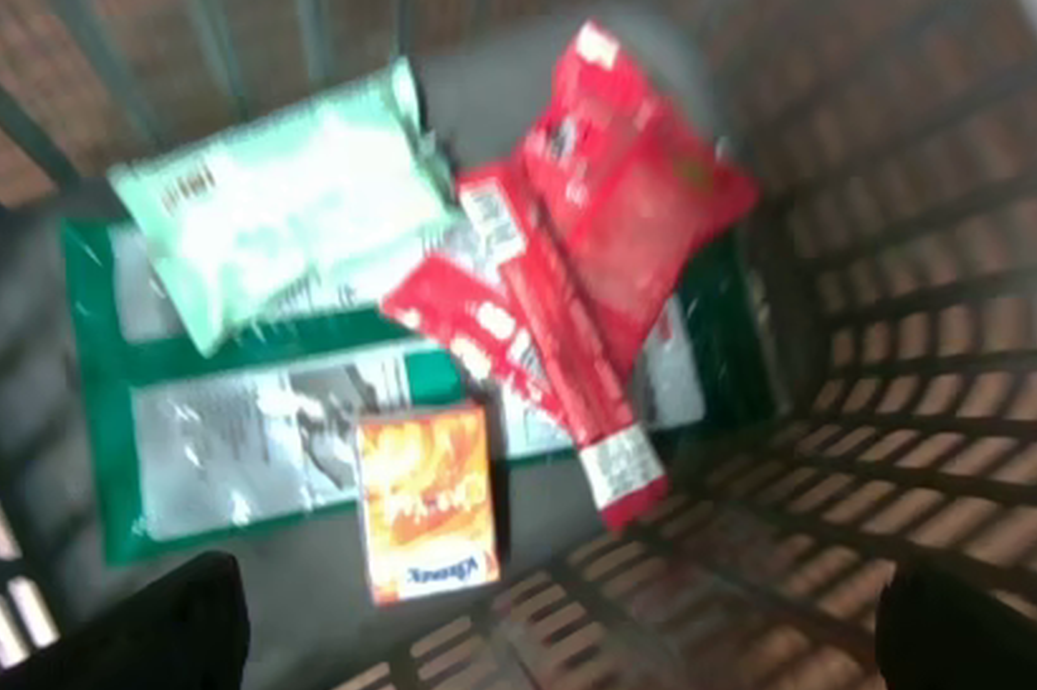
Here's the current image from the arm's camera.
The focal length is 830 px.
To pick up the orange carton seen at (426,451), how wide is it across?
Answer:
5.1 centimetres
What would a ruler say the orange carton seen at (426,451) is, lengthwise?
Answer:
7.3 centimetres
